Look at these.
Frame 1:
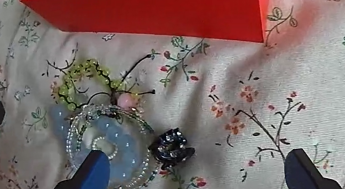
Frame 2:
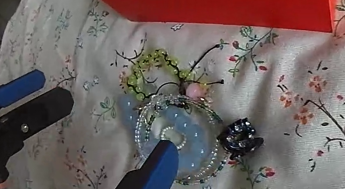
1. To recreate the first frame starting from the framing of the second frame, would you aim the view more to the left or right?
Right.
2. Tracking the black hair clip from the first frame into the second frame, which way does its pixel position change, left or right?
Right.
